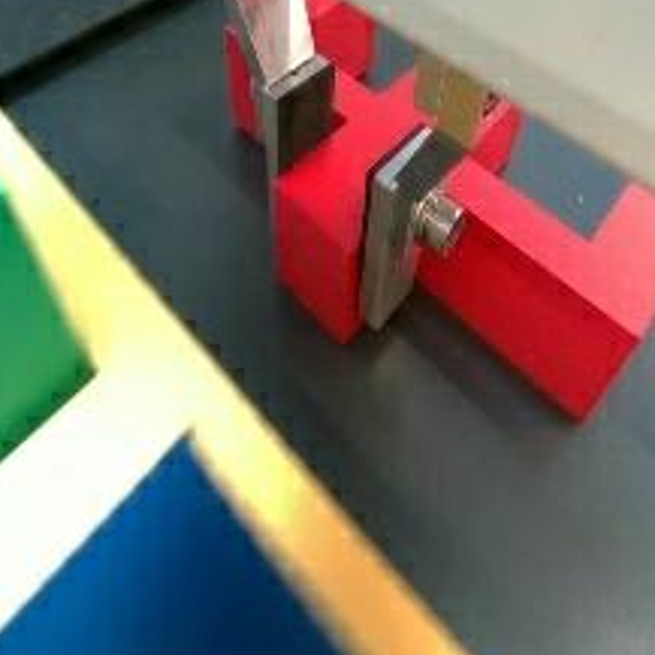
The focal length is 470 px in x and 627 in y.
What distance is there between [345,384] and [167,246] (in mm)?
75

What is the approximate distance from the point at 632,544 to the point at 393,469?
0.061 metres

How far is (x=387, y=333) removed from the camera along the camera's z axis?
0.150 m

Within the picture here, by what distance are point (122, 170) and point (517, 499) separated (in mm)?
165

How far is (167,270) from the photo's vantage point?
160mm

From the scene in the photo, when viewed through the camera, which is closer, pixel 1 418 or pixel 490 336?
pixel 1 418

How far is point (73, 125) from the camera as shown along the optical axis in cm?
19.9

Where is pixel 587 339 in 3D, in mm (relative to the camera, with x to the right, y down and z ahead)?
(73, 3, 135)

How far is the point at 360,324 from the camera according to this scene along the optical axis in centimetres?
14.5

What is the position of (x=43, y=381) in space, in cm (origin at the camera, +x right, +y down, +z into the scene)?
(-4.3, 0.6, 7.0)

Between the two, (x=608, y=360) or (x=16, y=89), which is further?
(x=16, y=89)

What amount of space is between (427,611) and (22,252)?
3.91 inches

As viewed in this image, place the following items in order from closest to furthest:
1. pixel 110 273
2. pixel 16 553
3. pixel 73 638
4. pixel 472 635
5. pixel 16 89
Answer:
pixel 73 638 → pixel 16 553 → pixel 110 273 → pixel 472 635 → pixel 16 89

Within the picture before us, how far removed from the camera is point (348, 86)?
0.588 ft

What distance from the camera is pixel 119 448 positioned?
0.225ft

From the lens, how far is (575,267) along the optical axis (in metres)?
0.137

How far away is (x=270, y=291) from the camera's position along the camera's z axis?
6.16 inches

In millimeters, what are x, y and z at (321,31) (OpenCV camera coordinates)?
(-3, -97, 209)

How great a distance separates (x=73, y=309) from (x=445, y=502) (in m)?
0.094

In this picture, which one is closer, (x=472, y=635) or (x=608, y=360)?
(x=472, y=635)

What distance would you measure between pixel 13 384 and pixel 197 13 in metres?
0.225

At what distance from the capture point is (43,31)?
0.208 m

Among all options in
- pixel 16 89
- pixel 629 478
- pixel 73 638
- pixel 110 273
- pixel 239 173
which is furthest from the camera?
pixel 16 89
